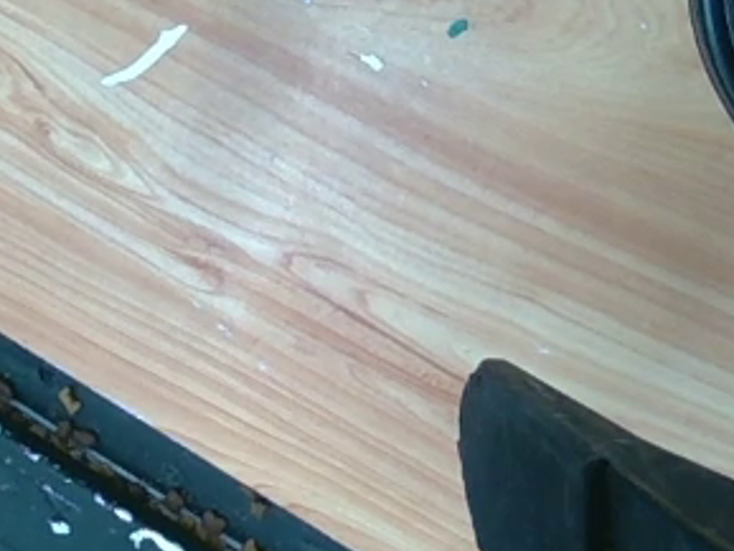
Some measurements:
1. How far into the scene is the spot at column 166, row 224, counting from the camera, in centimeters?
33.5
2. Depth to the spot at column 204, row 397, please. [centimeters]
34.4
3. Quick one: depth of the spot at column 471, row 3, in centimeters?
29.2
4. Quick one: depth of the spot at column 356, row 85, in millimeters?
306
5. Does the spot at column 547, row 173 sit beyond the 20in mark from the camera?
no
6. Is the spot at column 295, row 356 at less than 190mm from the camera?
no
